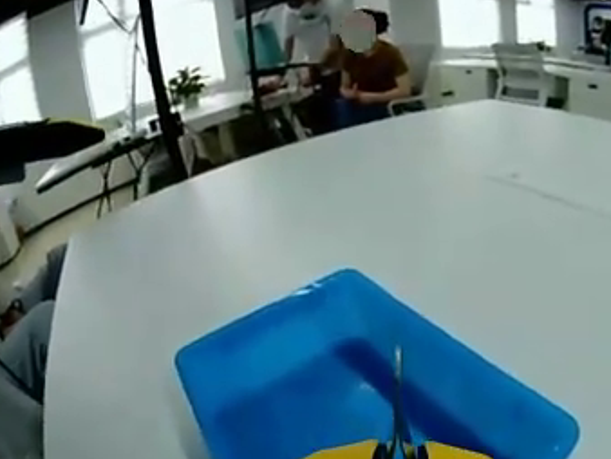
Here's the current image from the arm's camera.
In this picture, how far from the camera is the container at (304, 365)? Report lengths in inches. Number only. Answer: 9.1
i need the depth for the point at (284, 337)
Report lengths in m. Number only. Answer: 0.224
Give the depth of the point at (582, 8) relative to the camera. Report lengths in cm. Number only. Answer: 463.1
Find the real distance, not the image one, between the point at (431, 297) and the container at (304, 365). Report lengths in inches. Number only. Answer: 4.4
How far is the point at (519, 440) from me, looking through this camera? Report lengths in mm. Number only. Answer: 126
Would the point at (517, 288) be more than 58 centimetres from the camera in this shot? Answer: No.
